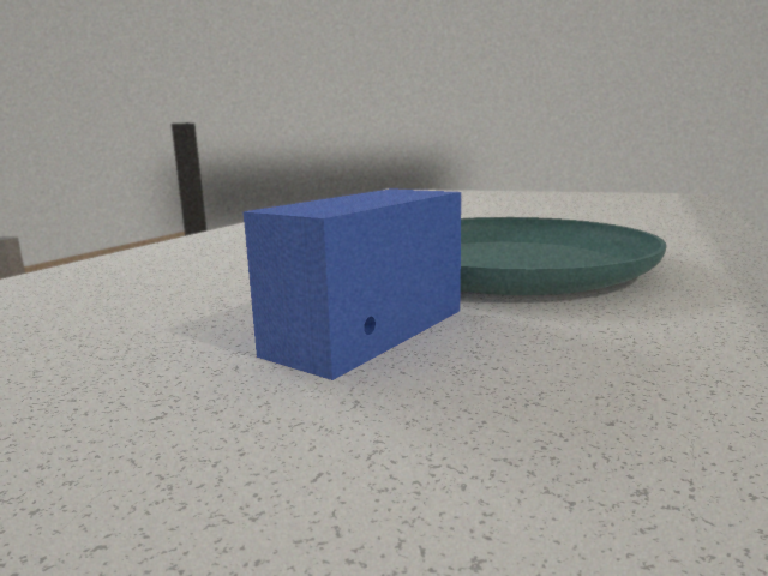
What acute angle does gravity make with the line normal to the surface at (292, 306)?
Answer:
90 deg
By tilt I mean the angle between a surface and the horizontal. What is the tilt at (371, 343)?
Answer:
90 deg
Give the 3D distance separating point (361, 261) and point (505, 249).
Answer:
30 cm
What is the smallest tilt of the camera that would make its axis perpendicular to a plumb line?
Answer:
15 deg
